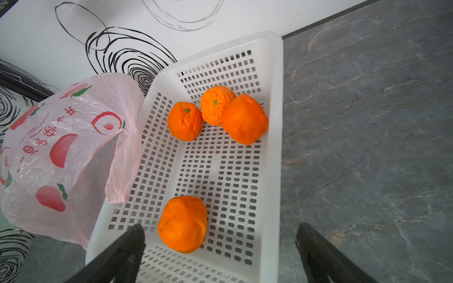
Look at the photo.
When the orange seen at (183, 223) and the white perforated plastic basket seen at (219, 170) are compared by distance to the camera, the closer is the orange.
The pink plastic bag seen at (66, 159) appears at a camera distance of 29.0 centimeters.
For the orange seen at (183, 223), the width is 7.0 centimeters.
